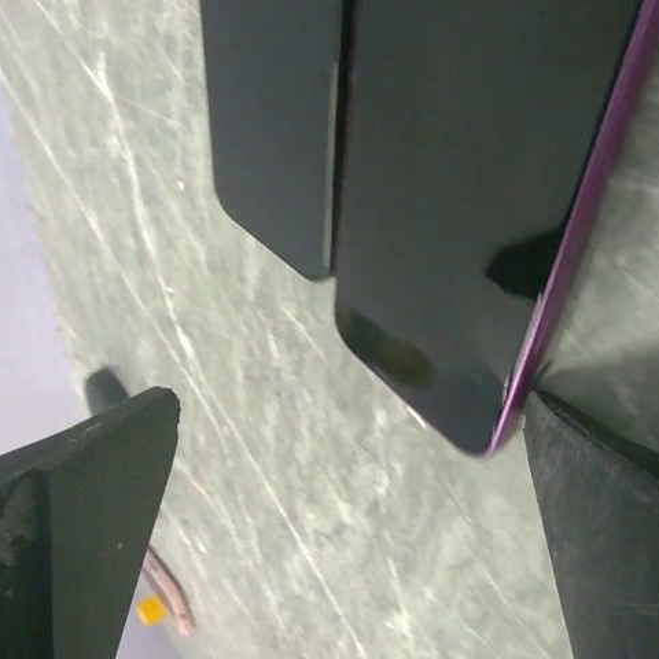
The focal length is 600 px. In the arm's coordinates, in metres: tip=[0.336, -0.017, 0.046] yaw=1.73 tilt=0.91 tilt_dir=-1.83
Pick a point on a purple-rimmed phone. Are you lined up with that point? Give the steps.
Purple-rimmed phone: at (466, 179)
Where the gripper would land if it went straight down: (425, 362)
Offset right in the picture ≈ 0.010 m
Offset up in the picture ≈ 0.053 m
Picture right, in the arm's axes = (cos(yaw), sin(yaw)) = (cos(1.73), sin(1.73)) = (-0.159, 0.987)
Picture up, in the arm's axes = (-sin(yaw), cos(yaw)) = (-0.987, -0.159)
Move = offset right · picture right + offset up · picture up = 0.010 · (-0.159, 0.987) + 0.053 · (-0.987, -0.159) = (-0.054, 0.001) m
Target = tip + move = (0.336, -0.017) + (-0.054, 0.001) = (0.282, -0.016) m
Distance to move = √((-0.054)² + 0.001²) = 0.054 m
Lined up (within 0.02 m)? 0.054 ≥ 0.02, so no
